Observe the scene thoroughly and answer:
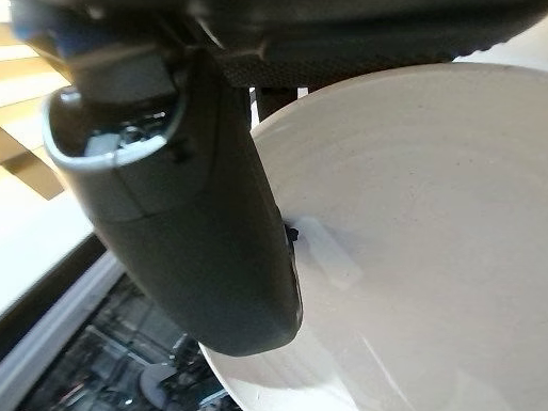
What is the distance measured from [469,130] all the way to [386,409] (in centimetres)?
13.1

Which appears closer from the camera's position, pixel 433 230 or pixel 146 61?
pixel 146 61

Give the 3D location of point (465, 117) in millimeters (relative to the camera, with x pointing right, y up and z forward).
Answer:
(52, 24, 85)

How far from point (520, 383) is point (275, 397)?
107 millimetres

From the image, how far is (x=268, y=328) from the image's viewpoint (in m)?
0.08

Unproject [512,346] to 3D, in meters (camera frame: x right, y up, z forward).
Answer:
(0.095, -0.056, 0.120)

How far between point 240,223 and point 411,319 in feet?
0.34

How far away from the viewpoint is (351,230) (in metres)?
0.12

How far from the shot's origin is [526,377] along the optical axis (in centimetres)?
11.9

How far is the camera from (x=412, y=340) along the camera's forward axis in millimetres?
132

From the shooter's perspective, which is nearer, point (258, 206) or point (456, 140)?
point (258, 206)

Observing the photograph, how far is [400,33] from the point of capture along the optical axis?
0.05 metres

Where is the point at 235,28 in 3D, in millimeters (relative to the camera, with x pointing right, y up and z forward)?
(-5, 25, 48)

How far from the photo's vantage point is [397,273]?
12.4 cm

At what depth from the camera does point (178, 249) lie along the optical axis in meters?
0.06

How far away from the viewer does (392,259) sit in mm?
122

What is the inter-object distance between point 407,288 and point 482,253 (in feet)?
0.10

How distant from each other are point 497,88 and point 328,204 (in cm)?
6.1

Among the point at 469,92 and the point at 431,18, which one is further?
the point at 469,92

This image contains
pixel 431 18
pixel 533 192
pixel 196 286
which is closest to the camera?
pixel 431 18

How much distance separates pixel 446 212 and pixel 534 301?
49 millimetres

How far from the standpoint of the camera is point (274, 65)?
58mm

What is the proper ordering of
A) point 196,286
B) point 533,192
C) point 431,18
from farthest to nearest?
point 533,192 > point 196,286 > point 431,18
